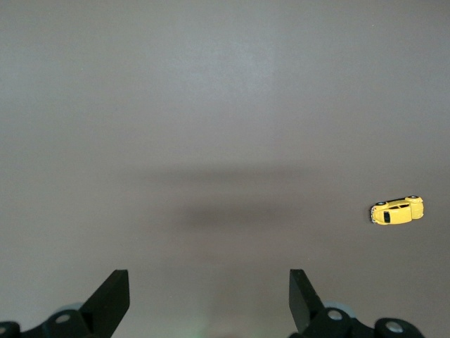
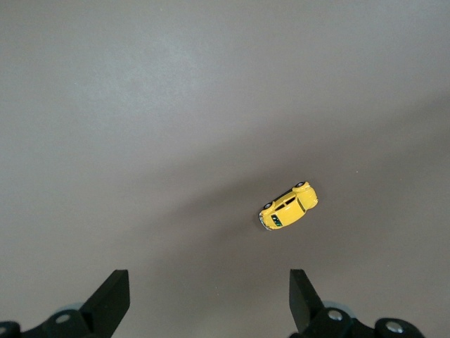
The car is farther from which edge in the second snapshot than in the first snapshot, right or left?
right
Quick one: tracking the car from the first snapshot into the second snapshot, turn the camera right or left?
left
